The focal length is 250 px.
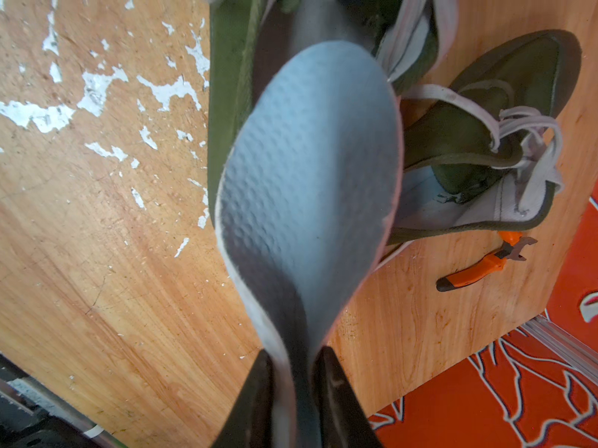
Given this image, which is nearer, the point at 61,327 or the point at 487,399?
the point at 61,327

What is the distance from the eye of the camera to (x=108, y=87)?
144mm

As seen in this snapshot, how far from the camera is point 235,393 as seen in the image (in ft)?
0.998

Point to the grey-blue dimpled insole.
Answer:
[306,186]

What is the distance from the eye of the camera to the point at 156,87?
15.3 centimetres

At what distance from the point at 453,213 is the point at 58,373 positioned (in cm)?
35.5

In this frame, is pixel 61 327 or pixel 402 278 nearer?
pixel 61 327

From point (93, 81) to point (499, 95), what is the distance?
10.28 inches

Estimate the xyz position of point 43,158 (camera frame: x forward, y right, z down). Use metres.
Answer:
(0.148, -0.154, -0.037)

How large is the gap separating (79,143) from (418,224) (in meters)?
0.249

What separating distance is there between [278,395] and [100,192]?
6.61 inches

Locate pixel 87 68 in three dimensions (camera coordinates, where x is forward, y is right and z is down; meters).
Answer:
(0.138, -0.119, -0.081)

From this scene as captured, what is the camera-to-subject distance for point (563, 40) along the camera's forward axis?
0.200m

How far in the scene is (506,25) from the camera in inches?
8.68

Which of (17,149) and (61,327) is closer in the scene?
(17,149)

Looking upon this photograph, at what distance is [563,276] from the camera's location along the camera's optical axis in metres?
0.500

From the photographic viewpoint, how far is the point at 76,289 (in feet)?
0.617

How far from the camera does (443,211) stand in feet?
0.723
